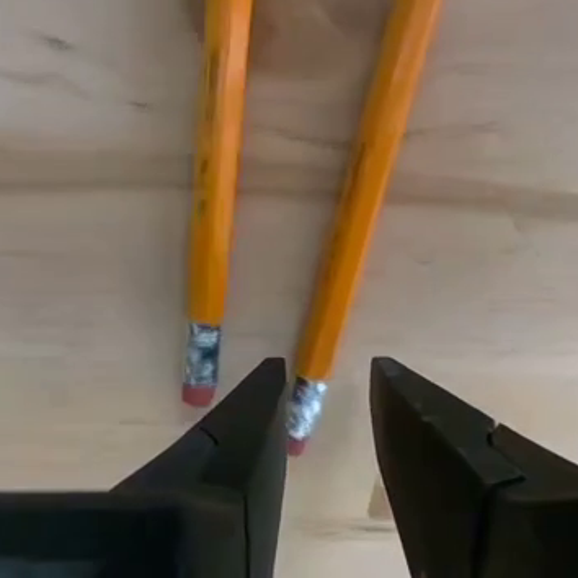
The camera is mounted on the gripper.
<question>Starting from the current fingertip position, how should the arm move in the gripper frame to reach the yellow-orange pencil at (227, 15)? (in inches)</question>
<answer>0.8 inches left / 2.6 inches up / 0.1 inches back</answer>
